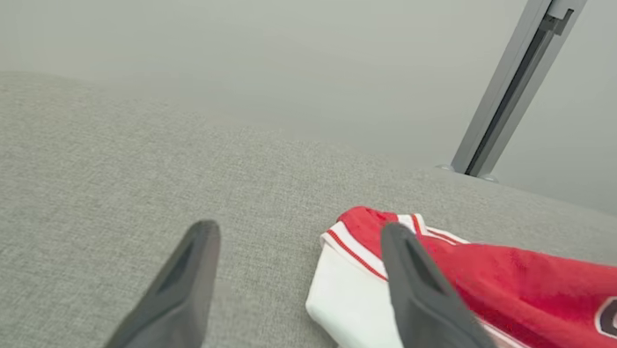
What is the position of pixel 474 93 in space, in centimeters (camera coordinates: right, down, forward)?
(25.0, -12.0, 65.0)

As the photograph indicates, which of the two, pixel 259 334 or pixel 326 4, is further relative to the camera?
pixel 326 4

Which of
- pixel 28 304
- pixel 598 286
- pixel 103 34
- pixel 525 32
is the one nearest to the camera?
pixel 28 304

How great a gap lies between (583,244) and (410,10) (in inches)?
15.88

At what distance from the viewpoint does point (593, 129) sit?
25.80 inches

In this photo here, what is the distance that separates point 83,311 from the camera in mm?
179

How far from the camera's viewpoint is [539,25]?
0.616m

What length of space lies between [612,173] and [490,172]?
0.629ft

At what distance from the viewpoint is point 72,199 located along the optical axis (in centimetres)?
24.1

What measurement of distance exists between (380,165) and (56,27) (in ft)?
1.898

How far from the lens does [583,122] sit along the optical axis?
65.4 cm

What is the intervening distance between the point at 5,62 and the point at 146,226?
0.652m

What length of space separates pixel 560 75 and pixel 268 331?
621mm

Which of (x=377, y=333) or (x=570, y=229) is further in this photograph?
(x=570, y=229)

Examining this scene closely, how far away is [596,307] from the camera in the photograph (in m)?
0.204

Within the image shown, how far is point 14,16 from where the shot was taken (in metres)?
0.667

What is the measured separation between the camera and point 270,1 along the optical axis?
2.033 ft

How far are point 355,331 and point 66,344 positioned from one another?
4.63 inches

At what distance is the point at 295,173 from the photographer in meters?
0.324

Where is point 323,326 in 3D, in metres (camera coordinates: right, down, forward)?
(0.007, 0.069, 0.190)

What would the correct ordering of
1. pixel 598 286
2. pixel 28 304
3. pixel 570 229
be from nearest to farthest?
pixel 28 304
pixel 598 286
pixel 570 229

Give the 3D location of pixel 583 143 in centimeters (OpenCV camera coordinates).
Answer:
(43.4, -4.9, 66.8)

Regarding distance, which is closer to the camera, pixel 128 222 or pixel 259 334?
pixel 259 334
